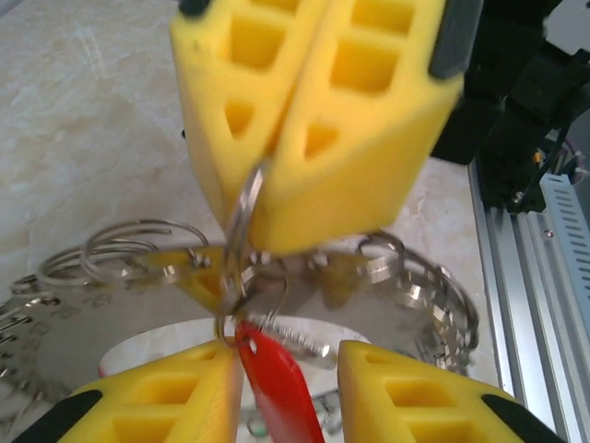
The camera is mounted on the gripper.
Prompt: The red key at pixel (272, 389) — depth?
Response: 0.083 meters

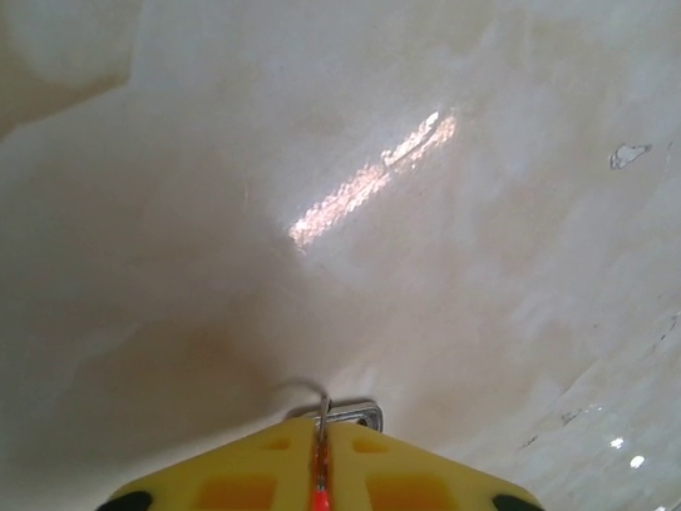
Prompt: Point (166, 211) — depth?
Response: 0.073 meters

